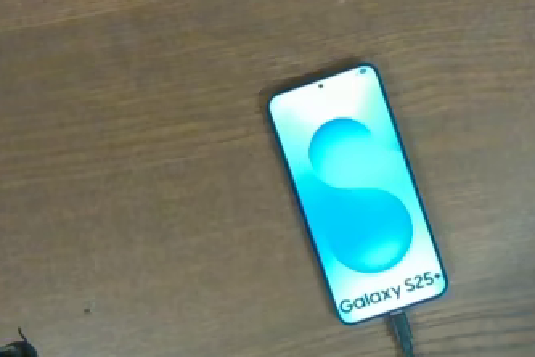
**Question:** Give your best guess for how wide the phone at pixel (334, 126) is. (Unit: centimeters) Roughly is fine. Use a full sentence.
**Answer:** Measured across, the phone at pixel (334, 126) comes to 8 cm.

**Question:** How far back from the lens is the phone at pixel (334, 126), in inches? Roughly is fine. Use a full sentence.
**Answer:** From the viewpoint of this photo, the phone at pixel (334, 126) is 13 in away.

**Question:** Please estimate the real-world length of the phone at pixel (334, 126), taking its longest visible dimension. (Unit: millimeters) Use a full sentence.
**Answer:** The span of the phone at pixel (334, 126) along its longest direction is 158 mm.

